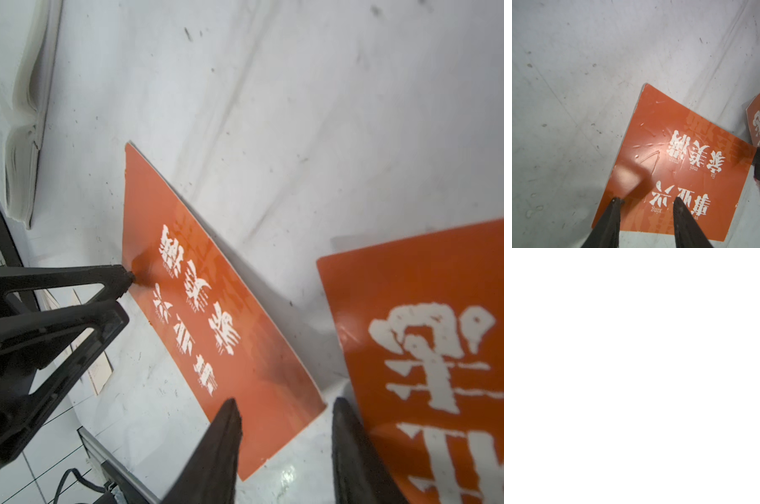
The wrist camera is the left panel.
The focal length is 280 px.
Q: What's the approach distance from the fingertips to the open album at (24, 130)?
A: 16.5 cm more.
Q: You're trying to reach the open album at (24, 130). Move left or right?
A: Looks like left.
